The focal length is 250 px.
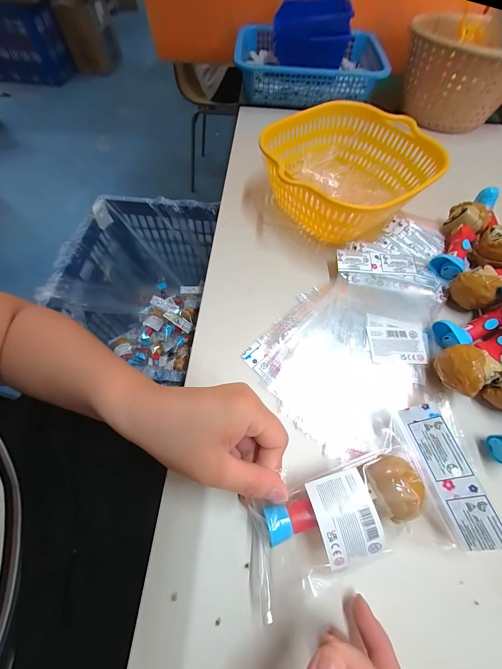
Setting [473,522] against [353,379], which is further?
[353,379]

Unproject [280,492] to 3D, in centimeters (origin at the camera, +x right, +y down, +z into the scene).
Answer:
(2.1, 11.2, 18.0)

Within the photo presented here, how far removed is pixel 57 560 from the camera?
1.025 ft

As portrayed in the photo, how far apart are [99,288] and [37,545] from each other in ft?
2.255

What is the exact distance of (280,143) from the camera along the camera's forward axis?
0.355 metres

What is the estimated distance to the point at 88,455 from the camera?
0.367 metres

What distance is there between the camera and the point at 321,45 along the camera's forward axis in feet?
1.574

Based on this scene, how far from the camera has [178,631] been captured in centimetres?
17.6

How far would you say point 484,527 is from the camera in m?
0.180

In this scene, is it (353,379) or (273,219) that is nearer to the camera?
(353,379)

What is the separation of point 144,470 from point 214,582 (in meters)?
0.235

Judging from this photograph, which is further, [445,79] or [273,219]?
[445,79]

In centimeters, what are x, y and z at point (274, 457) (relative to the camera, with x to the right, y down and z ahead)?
(1.8, 9.2, 18.8)

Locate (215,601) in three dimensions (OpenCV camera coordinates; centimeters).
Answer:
(-2.6, 19.5, 18.4)

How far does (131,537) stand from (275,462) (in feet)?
0.977

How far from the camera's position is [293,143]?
1.204 feet

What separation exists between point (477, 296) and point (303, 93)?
20.51 inches

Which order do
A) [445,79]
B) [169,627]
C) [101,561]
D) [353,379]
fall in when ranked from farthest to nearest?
[445,79]
[101,561]
[353,379]
[169,627]

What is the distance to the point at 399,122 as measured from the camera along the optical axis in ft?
1.148

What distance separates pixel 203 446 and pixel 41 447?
327 millimetres

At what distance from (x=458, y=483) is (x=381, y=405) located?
0.251ft

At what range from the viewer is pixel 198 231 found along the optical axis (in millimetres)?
937

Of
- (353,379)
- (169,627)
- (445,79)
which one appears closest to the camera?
(169,627)
